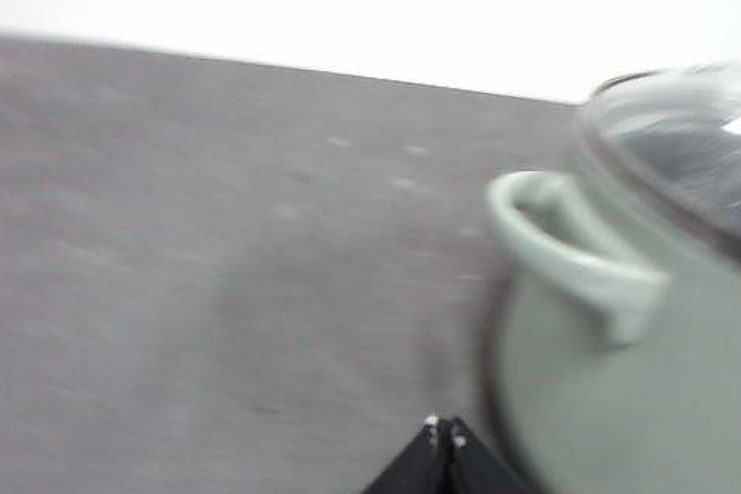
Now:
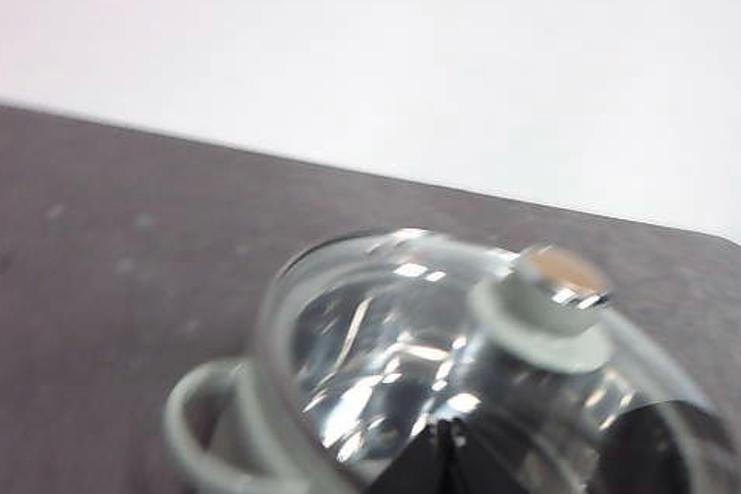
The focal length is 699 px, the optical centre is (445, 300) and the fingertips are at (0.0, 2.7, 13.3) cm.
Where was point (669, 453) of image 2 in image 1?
out of view
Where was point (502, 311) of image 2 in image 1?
out of view
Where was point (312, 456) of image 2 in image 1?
[678, 235]
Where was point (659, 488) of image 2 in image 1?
out of view
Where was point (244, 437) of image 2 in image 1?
[579, 234]
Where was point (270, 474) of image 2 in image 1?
[620, 262]
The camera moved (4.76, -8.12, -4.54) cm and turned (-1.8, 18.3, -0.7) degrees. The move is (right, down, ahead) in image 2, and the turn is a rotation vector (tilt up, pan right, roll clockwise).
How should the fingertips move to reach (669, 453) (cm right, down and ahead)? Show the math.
Match in image 1: out of view, so can't triangulate
Depth by eye ~ 36.8 cm
Right of the camera = (x - centre x) * depth / focal length = (669 - 445) * 36.8 / 699 = 11.8 cm
Down from the camera = (y - centre y) * depth / focal length = (453 - 300) * 36.8 / 699 = 8.1 cm
Offset = (right, down, depth) - fingertips = (11.8, 8.1, 36.8) - (0.0, 2.7, 13.3) = (11.8, 5.4, 23.5) cm
Between the fingers? no
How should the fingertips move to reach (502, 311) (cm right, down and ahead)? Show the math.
Match in image 1: out of view, so can't triangulate
Depth by eye ~ 31.8 cm
Right of the camera = (x - centre x) * depth / focal length = (502 - 445) * 31.8 / 699 = 2.6 cm
Down from the camera = (y - centre y) * depth / focal length = (311 - 300) * 31.8 / 699 = 0.5 cm
Offset = (right, down, depth) - fingertips = (2.6, 0.5, 31.8) - (0.0, 2.7, 13.3) = (2.6, -2.2, 18.5) cm
Between the fingers? no
